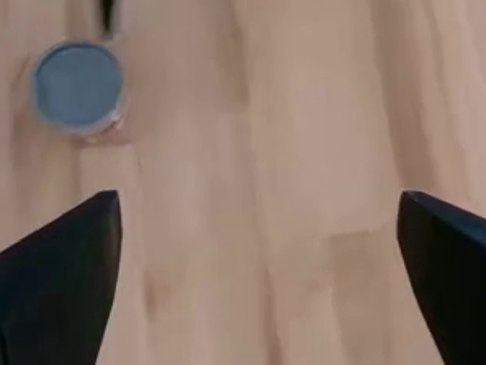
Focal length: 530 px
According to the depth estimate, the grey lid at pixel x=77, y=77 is 0.37 m from the camera.
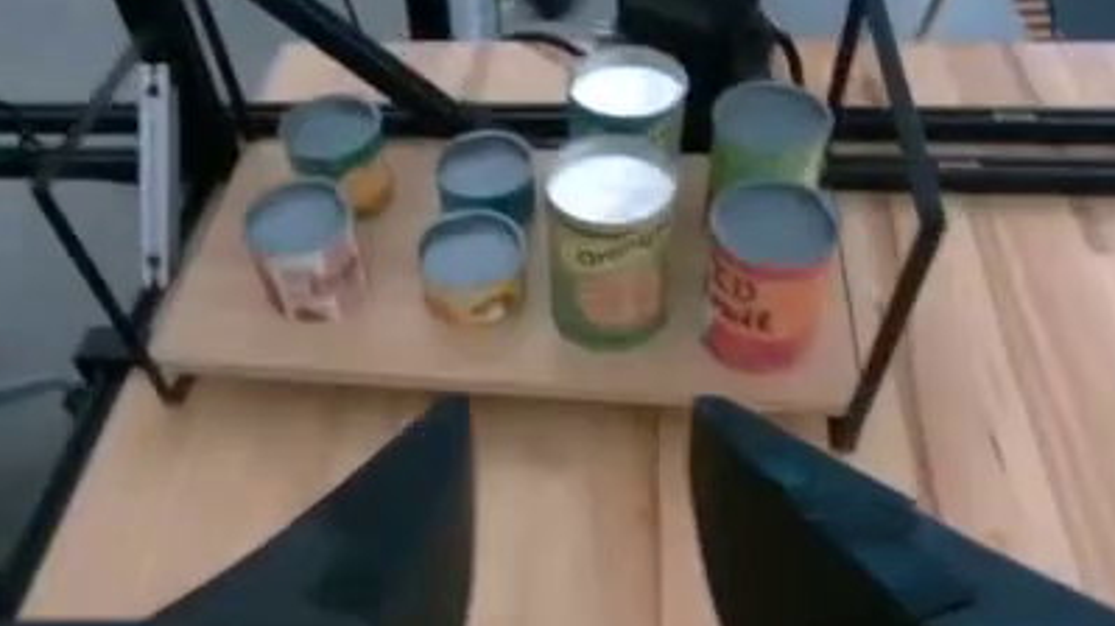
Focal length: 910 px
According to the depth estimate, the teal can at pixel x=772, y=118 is 0.51 m from the camera.
